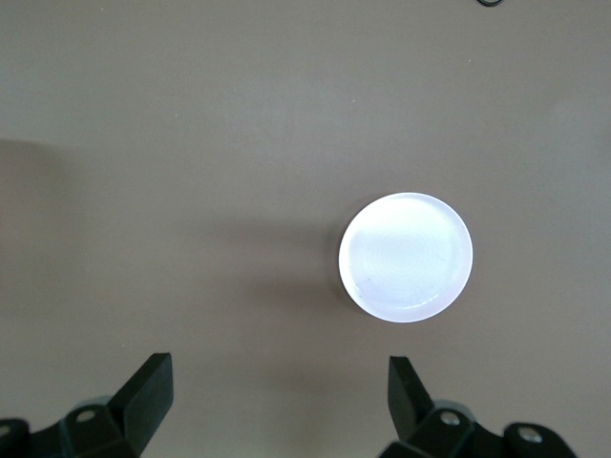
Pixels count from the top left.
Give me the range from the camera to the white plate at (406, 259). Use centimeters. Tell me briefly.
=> 52.5 cm, roughly.
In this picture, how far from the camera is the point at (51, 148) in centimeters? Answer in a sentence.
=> Its depth is about 51.2 cm.
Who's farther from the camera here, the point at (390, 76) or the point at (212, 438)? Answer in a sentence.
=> The point at (212, 438), it's more distant.
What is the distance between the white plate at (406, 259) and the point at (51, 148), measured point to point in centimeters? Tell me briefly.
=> About 52.3 cm, straight-line.
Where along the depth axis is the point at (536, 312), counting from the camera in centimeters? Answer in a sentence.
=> I'd estimate 54.3 cm.
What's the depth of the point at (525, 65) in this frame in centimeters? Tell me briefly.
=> Depth: 48.6 cm.
